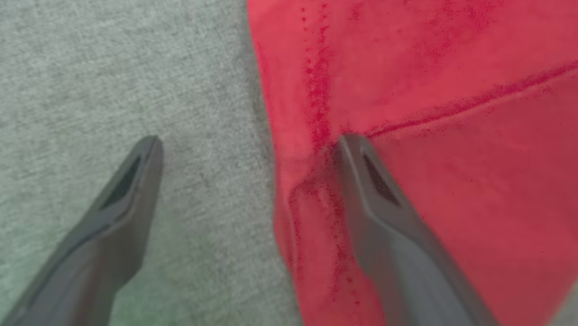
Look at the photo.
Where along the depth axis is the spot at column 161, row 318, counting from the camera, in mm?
93 mm
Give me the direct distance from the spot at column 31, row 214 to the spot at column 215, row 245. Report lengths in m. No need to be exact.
0.04 m
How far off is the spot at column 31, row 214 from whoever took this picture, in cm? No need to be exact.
9 cm
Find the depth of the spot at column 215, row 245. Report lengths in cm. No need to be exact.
10 cm
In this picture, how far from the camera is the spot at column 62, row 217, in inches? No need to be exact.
4 in
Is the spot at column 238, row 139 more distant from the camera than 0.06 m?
Yes
